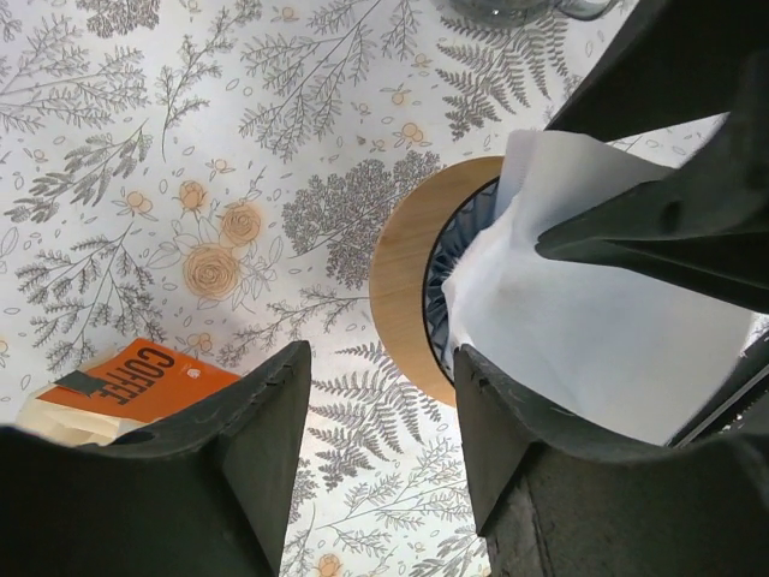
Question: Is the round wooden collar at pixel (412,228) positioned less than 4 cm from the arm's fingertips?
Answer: Nope.

